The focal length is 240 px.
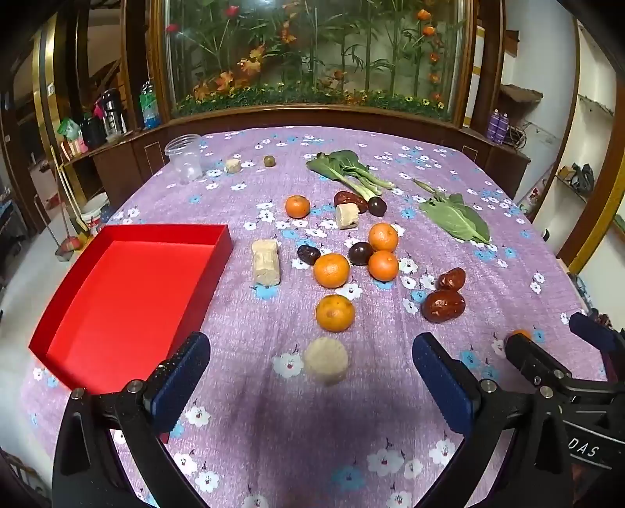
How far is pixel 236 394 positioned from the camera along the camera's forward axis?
16.6 centimetres

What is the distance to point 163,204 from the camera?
36.2 centimetres

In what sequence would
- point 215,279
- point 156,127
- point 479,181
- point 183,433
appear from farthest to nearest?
1. point 156,127
2. point 479,181
3. point 215,279
4. point 183,433

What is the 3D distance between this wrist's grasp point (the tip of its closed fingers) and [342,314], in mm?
70

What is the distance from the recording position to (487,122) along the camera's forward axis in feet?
3.407

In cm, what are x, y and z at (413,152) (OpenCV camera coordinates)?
(27.0, -29.5, 55.2)

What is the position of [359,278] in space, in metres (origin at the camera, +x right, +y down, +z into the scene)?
(0.051, 0.016, 0.253)

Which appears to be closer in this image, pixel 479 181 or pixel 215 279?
pixel 215 279

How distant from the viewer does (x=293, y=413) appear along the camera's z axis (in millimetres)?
158

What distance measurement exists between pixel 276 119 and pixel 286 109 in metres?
0.084

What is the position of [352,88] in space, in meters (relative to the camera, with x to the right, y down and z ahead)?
(0.232, -0.992, 1.080)

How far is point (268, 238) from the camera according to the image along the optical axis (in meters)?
0.297

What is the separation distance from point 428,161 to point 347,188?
30.5cm

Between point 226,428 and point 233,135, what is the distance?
711 mm

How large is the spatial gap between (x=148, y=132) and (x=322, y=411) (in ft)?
5.258

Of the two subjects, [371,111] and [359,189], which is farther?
[371,111]

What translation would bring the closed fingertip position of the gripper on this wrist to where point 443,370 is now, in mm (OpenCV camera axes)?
(50, 5, -57)

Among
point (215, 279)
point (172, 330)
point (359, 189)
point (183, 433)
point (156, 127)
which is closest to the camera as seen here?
point (183, 433)

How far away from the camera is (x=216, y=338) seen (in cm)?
20.1

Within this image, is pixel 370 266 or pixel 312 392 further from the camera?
pixel 370 266

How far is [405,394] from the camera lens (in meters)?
0.167

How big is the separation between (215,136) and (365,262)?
629mm

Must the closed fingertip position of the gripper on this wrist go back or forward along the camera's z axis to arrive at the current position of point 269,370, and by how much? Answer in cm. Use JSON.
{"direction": "forward", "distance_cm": 5.2}

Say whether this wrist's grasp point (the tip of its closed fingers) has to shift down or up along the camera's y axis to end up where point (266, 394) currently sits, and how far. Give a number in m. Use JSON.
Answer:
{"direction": "down", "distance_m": 0.069}

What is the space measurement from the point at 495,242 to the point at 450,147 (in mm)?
1257

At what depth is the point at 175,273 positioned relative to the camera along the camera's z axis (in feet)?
0.824

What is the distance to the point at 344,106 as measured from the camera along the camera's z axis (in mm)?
1110
